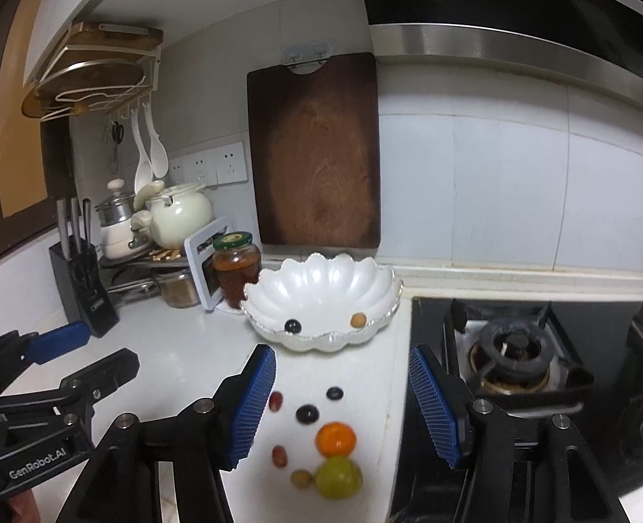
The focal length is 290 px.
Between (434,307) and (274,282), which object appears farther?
(274,282)

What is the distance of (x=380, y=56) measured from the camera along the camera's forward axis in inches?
15.22

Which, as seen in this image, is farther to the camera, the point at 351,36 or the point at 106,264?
the point at 106,264

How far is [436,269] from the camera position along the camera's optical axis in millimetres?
571

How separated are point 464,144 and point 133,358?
1.879ft

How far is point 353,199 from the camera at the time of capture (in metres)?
0.545

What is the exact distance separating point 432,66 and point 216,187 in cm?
55.0

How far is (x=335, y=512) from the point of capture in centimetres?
20.3

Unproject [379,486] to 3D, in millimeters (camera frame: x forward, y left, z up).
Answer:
(227, -55, -232)

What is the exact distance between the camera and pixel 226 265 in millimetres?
537

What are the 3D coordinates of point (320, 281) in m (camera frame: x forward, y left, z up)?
(0.609, 0.003, -0.043)

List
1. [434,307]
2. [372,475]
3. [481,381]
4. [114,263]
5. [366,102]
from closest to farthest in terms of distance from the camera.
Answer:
[372,475]
[481,381]
[366,102]
[434,307]
[114,263]

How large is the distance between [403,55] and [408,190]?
263 millimetres

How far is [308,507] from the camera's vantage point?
0.693 feet

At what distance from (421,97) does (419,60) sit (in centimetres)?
7.7

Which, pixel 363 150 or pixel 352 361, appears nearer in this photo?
pixel 352 361

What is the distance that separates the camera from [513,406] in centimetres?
24.9

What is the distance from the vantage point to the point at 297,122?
0.516 metres

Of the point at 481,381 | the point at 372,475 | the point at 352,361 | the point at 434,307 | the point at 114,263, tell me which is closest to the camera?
the point at 372,475

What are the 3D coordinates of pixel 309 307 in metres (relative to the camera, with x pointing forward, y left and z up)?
(0.557, 0.024, -0.088)

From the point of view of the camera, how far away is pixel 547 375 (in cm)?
28.1

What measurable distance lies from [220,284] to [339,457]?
42.8cm

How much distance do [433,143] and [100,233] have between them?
0.841 metres
